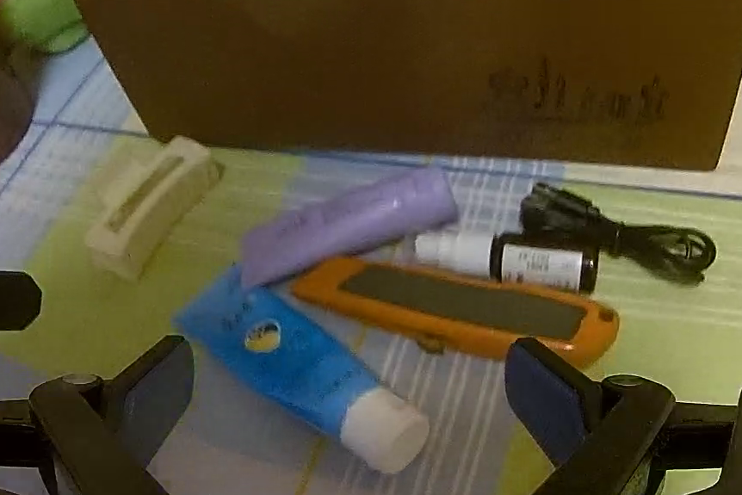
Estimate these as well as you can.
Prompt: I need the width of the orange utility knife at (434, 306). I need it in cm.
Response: 3.2

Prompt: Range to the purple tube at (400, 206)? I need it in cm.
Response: 30.7

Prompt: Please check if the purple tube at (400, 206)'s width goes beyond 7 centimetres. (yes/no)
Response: No

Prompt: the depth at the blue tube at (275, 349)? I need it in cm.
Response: 28.2

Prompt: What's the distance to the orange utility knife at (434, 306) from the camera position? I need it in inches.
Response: 10.7

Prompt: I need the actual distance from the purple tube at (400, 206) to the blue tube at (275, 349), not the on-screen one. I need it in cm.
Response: 9.0

